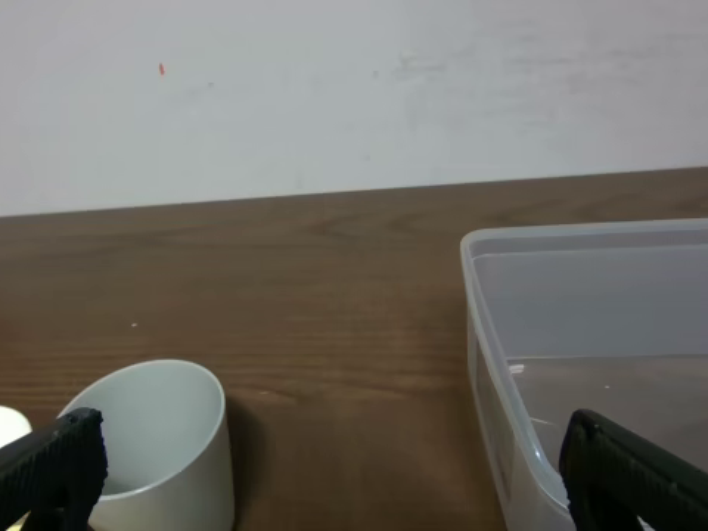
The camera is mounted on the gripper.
Q: Which side of the container at 633,314 would you tap to send it away from the middle of the picture, right or left?
A: left
Q: Would turning the camera right swing it toward or away from the container at 633,314?
A: toward
Q: To place a caption next to the cup at 157,398 inside the gap between the cup at 157,398 and the gripper, should it sit to the right or left of the cup at 157,398?
A: right
Q: If the goal is to get the cup at 157,398 farther from the photo's vertical midline, should I tap its left or right side?
A: right
